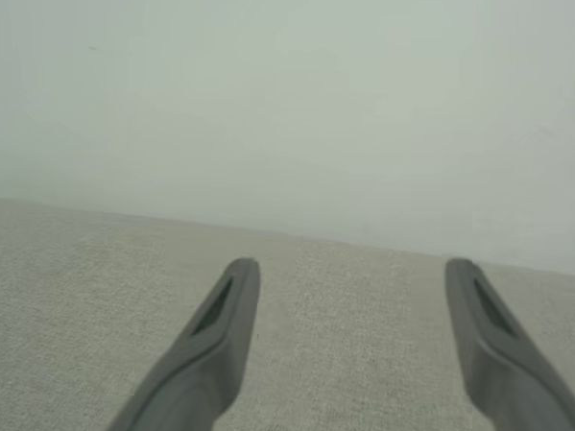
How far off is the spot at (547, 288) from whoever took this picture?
approx. 409 mm

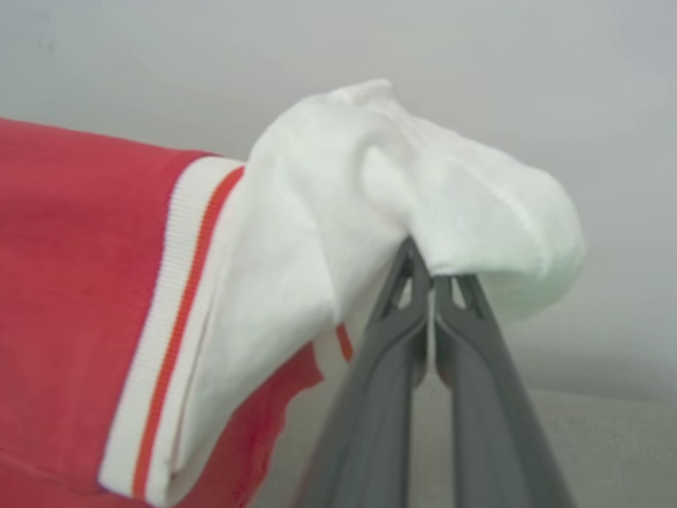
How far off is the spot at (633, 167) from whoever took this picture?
approx. 371 mm

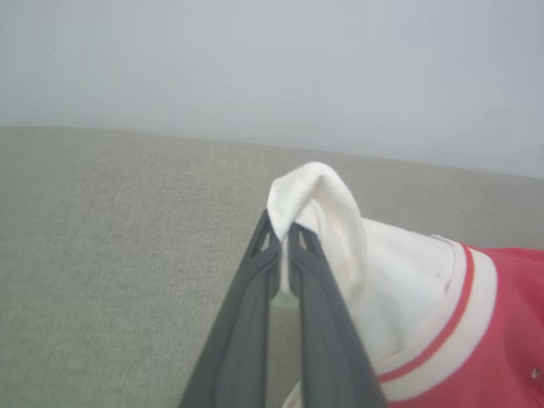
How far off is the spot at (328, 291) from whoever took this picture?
approx. 69 mm

